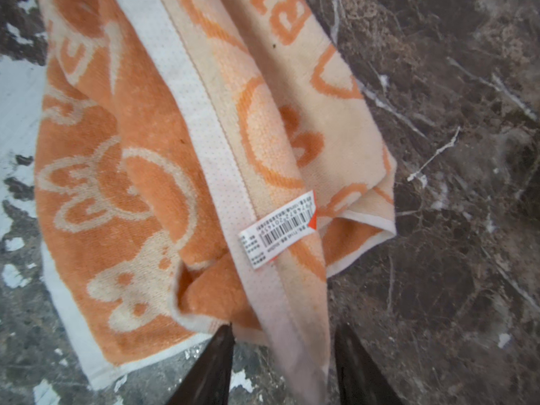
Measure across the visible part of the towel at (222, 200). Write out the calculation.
True span ≈ 19.8 cm
Edge pixels: (36, 199), (392, 201)
Span in pixels = √((392 − 36)² + (201 − 199)²) = 356 px
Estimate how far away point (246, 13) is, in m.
0.12
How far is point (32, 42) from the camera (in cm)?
14.2
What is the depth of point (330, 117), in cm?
13.5
